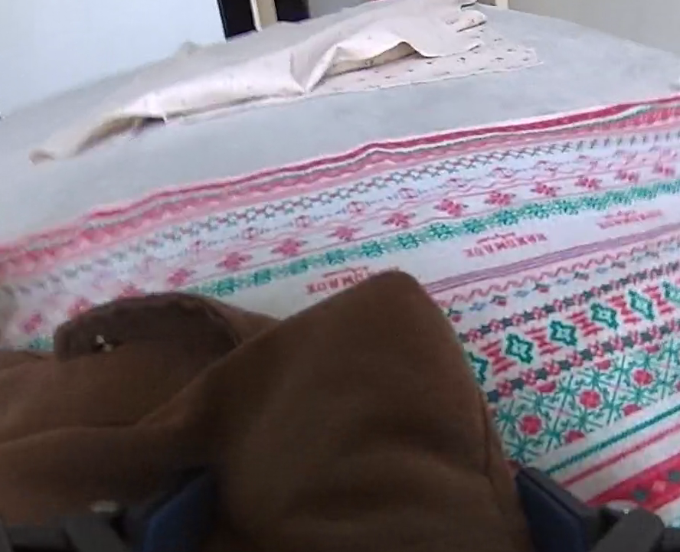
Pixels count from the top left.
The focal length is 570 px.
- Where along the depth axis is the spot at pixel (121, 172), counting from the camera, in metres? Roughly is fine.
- 0.43 m
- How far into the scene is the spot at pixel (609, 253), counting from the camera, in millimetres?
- 222 mm
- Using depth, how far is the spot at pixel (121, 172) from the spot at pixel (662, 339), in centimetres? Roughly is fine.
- 40 cm
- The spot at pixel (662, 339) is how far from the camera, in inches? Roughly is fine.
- 7 in
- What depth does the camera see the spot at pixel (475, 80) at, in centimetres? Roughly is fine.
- 48 cm
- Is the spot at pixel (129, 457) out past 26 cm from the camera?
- no
